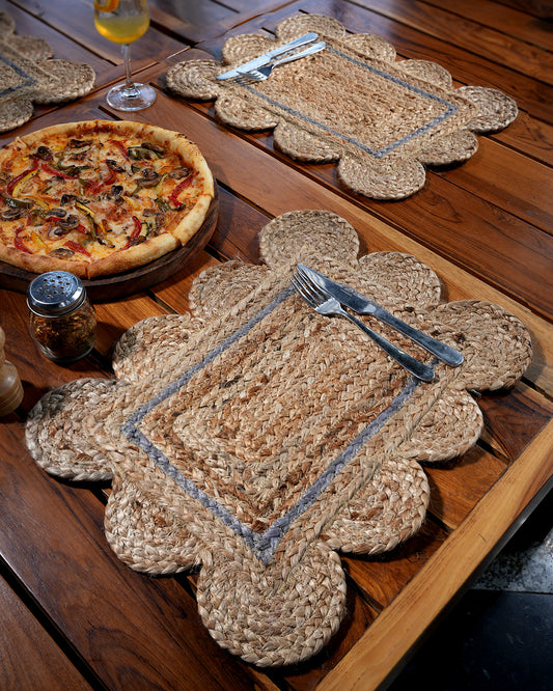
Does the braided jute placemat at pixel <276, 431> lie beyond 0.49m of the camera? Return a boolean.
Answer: True
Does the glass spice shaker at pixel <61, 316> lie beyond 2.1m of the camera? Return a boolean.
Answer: False
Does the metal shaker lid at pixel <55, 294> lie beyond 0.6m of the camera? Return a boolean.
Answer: True
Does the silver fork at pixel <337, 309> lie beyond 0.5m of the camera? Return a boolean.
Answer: True
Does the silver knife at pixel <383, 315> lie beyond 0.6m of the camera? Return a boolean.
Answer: True
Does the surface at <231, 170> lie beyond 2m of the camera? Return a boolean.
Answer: False
